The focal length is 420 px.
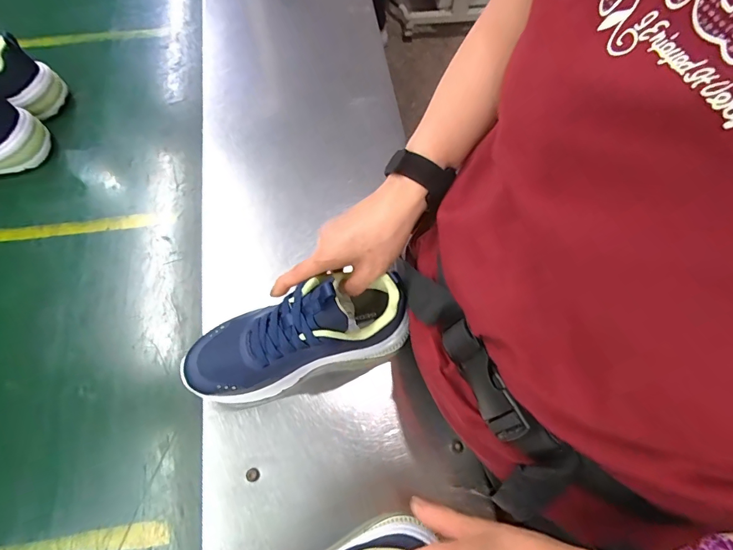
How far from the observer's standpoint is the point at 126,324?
1.578 ft

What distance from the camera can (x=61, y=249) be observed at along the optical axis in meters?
0.52

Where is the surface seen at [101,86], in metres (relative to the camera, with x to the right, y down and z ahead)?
(-0.383, -0.273, 0.610)

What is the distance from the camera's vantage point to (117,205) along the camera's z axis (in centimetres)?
54.1

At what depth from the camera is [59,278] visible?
19.67 inches

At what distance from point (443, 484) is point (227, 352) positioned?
0.787ft

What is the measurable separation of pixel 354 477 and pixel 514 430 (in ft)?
0.64

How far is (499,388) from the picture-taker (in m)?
0.27

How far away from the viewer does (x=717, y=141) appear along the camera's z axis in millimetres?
140

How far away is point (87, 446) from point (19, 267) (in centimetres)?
22.7

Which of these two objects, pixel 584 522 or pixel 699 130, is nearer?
pixel 699 130

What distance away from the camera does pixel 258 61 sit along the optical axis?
24.19 inches

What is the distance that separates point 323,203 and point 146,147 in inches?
10.60

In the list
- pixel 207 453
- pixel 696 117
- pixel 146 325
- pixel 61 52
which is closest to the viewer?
pixel 696 117

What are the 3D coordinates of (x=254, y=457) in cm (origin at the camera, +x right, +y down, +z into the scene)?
(-10.7, 17.4, 40.3)

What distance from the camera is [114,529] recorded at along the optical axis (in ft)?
1.33

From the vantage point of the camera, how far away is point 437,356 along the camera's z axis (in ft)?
1.03

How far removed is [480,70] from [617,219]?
0.686 feet

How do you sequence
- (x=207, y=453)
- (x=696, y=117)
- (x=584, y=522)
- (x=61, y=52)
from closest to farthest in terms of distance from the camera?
(x=696, y=117) → (x=584, y=522) → (x=207, y=453) → (x=61, y=52)

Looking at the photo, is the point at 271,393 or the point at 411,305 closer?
the point at 411,305

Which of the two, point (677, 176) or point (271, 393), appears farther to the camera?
point (271, 393)

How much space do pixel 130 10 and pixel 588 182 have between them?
78.7 centimetres

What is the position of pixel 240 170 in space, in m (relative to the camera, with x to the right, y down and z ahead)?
(-0.159, -0.132, 0.535)
